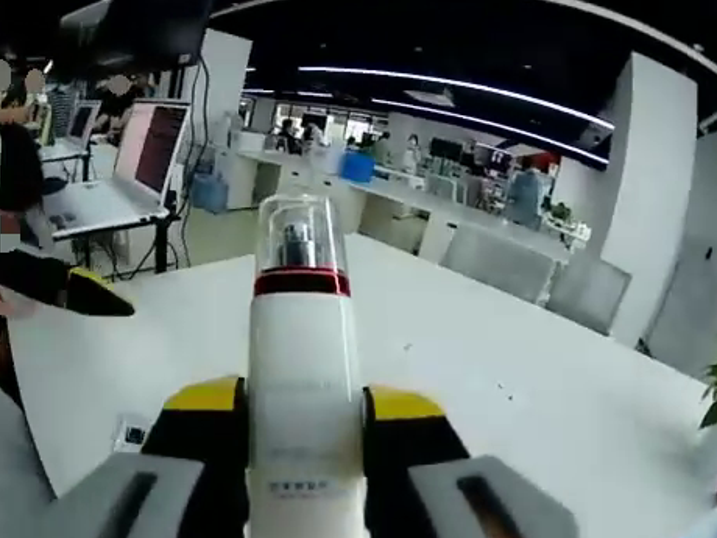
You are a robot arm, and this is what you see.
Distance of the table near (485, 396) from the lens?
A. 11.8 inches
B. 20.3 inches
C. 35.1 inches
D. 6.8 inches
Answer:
B
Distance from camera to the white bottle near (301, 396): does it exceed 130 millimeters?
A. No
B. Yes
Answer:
A
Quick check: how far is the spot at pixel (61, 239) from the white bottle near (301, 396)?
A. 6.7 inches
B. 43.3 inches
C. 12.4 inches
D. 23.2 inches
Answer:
D
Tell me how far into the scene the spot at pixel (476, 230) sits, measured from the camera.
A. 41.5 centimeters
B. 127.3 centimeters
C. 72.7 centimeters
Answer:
B
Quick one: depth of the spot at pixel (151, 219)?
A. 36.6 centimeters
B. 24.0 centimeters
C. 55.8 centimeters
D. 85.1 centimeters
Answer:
C
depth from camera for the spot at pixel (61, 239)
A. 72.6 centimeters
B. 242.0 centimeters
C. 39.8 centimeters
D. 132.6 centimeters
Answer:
C
